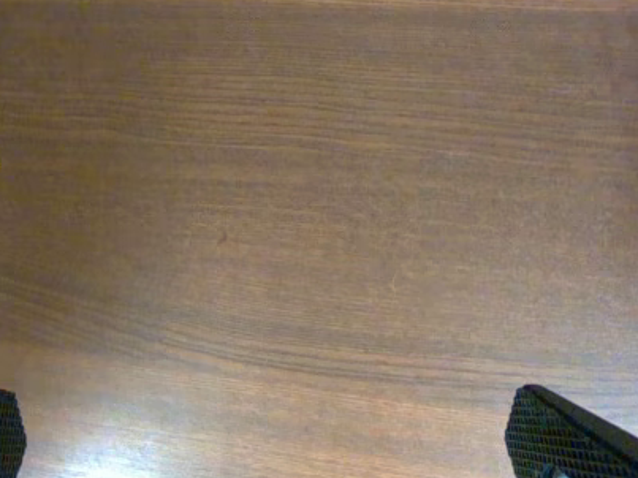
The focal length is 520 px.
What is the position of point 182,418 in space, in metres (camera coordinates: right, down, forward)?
(-0.106, 0.139, 0.391)

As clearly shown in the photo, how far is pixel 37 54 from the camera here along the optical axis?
385 mm

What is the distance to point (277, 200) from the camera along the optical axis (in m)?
0.38

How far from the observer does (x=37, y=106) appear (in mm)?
387

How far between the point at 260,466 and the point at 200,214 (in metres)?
0.20

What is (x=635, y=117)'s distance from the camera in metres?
0.36

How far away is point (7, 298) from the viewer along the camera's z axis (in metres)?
0.40

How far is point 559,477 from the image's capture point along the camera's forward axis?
86mm

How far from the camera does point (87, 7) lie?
1.249 ft

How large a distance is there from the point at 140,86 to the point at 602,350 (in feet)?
1.25

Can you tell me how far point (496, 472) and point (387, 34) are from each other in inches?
12.61

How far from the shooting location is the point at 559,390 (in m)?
0.37

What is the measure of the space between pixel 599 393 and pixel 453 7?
284 millimetres

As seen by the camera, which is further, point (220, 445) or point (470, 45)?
point (220, 445)

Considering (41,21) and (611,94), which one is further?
(41,21)

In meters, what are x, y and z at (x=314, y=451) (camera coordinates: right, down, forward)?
(-0.004, 0.159, 0.386)

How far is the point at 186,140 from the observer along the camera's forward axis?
14.99 inches

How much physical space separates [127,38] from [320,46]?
14.9 centimetres

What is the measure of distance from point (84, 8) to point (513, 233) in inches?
14.23

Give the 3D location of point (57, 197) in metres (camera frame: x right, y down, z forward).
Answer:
(-0.208, -0.033, 0.389)
